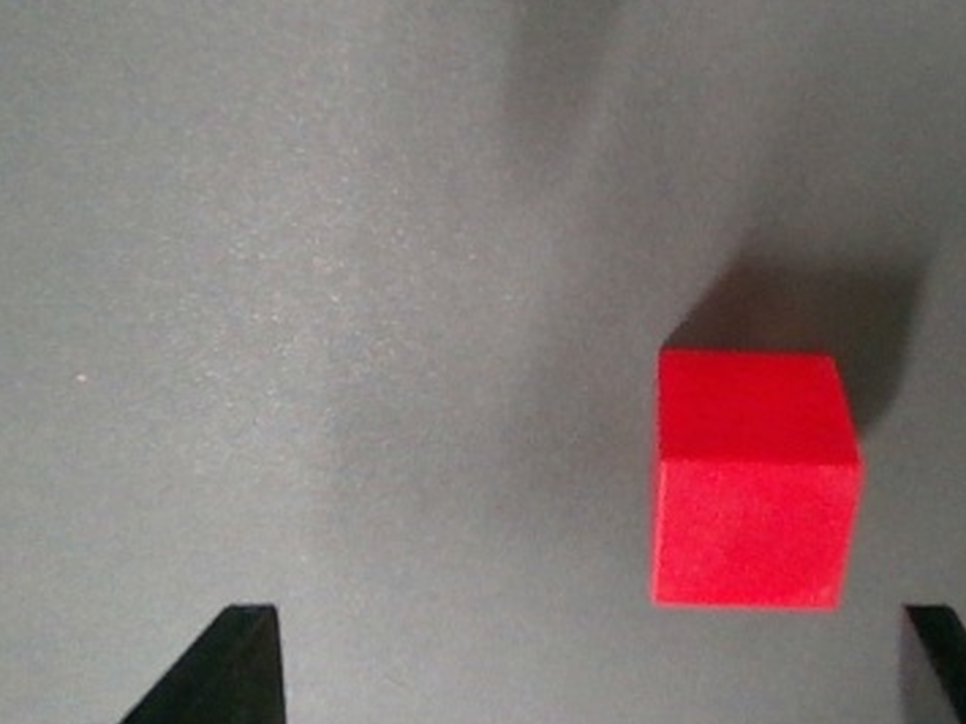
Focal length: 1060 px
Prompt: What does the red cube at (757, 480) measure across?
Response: Approximately 3.5 centimetres

